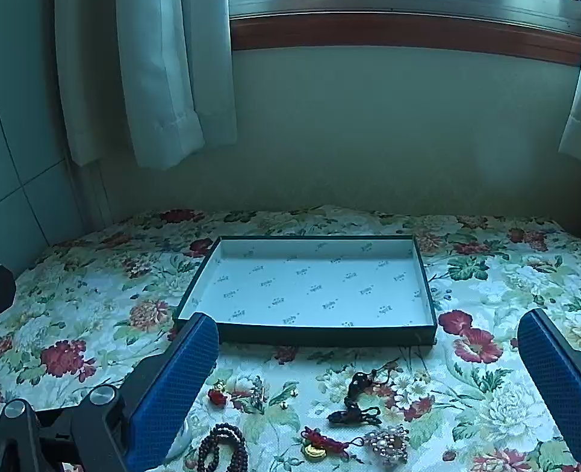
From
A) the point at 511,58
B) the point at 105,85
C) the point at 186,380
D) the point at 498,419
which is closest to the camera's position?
the point at 186,380

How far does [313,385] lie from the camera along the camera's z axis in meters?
0.391

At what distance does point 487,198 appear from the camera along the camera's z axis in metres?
0.755

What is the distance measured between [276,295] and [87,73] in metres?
0.628

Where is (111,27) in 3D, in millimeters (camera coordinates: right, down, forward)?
(-420, -434, 651)

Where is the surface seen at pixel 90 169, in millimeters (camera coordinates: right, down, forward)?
(-571, -171, 915)

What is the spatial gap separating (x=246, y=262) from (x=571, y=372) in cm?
56.6

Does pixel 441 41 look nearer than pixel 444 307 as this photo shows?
No

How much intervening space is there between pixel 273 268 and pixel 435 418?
0.347m

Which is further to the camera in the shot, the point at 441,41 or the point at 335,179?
the point at 335,179

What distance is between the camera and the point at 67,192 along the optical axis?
880 mm

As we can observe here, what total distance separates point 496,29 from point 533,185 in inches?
14.73

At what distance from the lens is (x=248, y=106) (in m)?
0.768

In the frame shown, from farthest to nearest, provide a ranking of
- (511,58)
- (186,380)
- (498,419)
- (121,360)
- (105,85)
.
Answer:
(105,85) → (511,58) → (121,360) → (498,419) → (186,380)

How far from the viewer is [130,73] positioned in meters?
0.568

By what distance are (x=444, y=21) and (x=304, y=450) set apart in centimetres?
75.2

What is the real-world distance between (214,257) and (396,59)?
515mm

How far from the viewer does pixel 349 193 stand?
2.692 ft

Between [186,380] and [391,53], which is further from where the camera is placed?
[391,53]

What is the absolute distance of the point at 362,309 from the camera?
19.33 inches

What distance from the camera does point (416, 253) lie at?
541 mm

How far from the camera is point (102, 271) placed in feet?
2.059

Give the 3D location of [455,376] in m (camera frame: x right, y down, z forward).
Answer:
(0.179, 0.164, 0.368)
